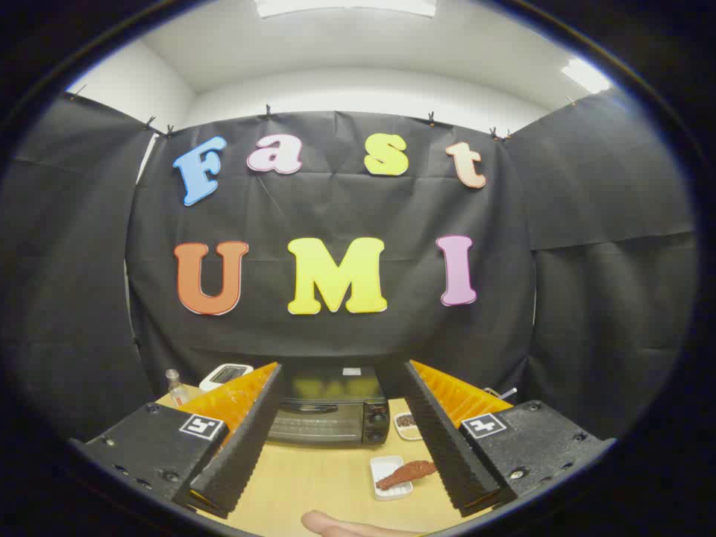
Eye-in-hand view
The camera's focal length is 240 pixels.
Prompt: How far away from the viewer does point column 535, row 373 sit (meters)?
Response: Around 0.770 meters.

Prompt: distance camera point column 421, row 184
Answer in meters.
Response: Point column 421, row 184 sits about 0.919 meters away.

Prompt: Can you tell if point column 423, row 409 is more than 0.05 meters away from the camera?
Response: Yes

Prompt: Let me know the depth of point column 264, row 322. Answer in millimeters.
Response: Roughly 772 millimeters from the viewpoint.

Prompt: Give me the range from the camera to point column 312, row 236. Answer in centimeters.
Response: 84.7 centimeters.

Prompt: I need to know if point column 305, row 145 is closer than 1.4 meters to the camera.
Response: Yes

